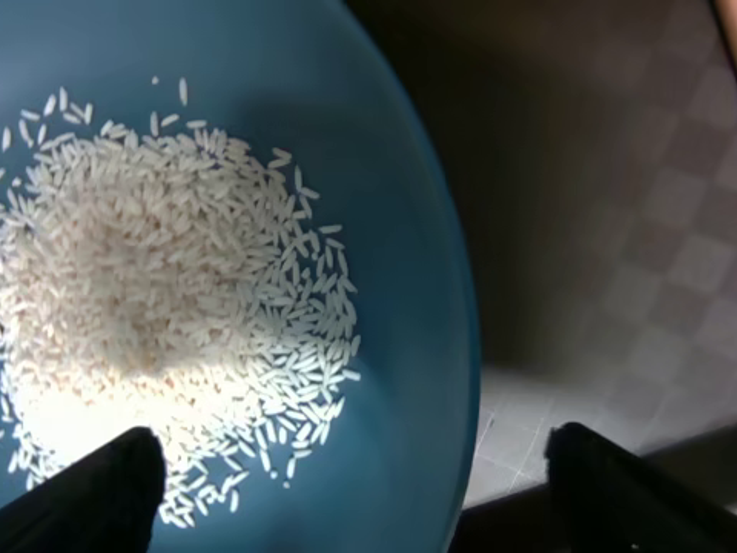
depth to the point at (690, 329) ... 12.7 cm
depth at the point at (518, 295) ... 13.3 cm
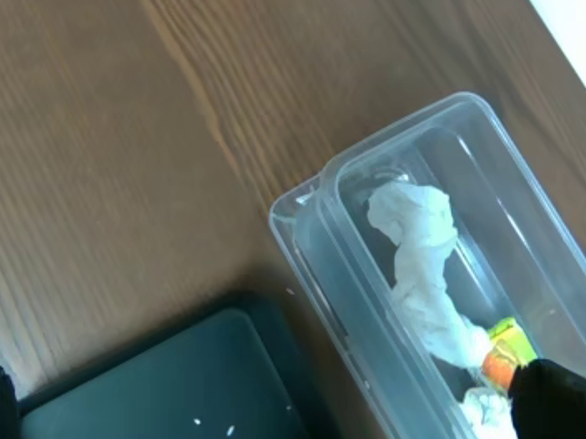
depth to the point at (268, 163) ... 41.0 cm
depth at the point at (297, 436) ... 36.7 cm
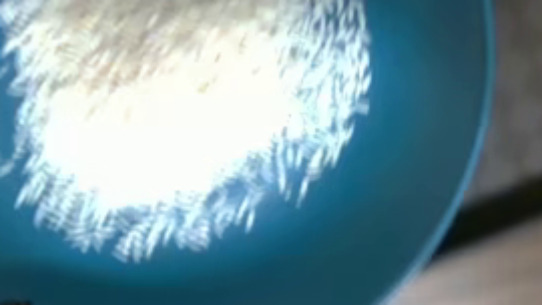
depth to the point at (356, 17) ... 22.4 cm
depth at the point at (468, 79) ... 18.9 cm
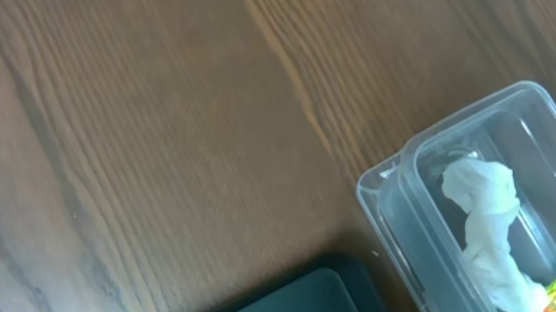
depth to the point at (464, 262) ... 34.0 cm
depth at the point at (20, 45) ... 39.7 cm
